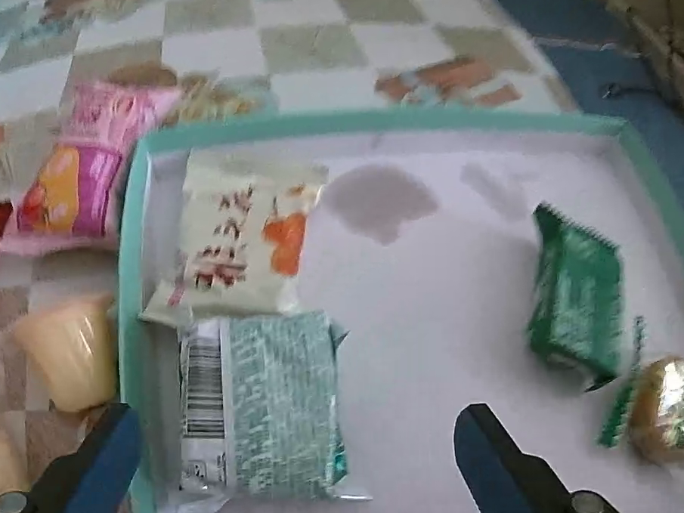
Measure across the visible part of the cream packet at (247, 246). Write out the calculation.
Real size ≈ 5.2 cm
Edge pixels: (179, 232), (300, 258)
Apparent size = sqrt((300 - 179)^2 + (258 - 232)^2) = 124 px
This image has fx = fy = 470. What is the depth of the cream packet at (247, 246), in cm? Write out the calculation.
Depth = focal length * real size / apparent size = 470 * 5.2 / 124 = 19.7 cm
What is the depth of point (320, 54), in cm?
28.0
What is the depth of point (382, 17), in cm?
30.8
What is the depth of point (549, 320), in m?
0.173
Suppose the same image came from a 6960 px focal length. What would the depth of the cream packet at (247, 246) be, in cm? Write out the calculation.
Depth = focal length * real size / apparent size = 6960 * 5.2 / 124 = 291.9 cm
